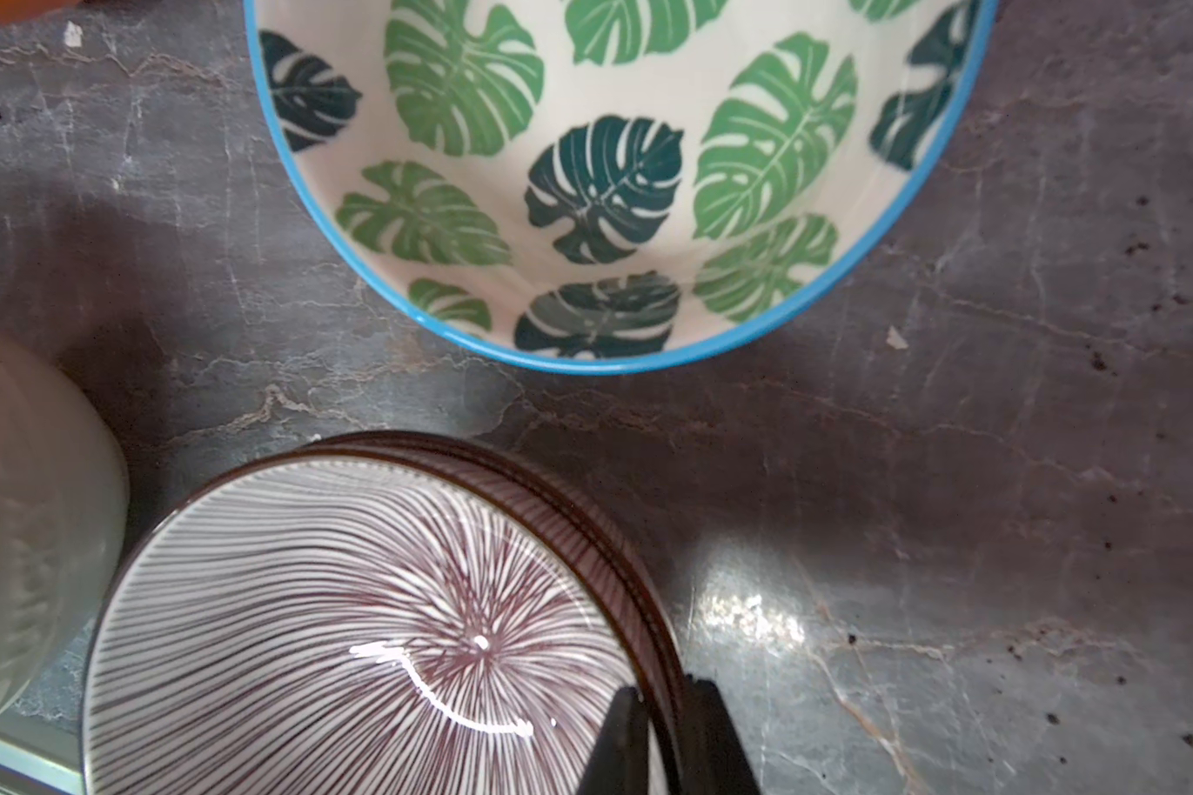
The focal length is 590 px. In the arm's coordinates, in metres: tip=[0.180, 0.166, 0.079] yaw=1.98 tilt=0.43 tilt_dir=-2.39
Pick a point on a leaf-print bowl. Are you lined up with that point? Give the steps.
Leaf-print bowl: pixel (613, 92)
Going straight down, the gripper lands at: (663, 709)
Offset right in the picture: about -0.019 m
Offset up in the picture: about 0.112 m
Picture right, in the arm's axes = (cos(yaw), sin(yaw)) = (cos(1.98), sin(1.98)) = (-0.398, 0.917)
Picture up, in the arm's axes = (-sin(yaw), cos(yaw)) = (-0.917, -0.398)
Move = offset right * picture right + offset up * picture up = -0.019 * (-0.398, 0.917) + 0.112 * (-0.917, -0.398) = (-0.095, -0.062) m
Target = tip + move = (0.180, 0.166) + (-0.095, -0.062) = (0.085, 0.104) m
Length of the move = sqrt((-0.095)^2 + (-0.062)^2) = 0.113 m
Lined up (within 0.02 m)? 0.113 >= 0.02, so no
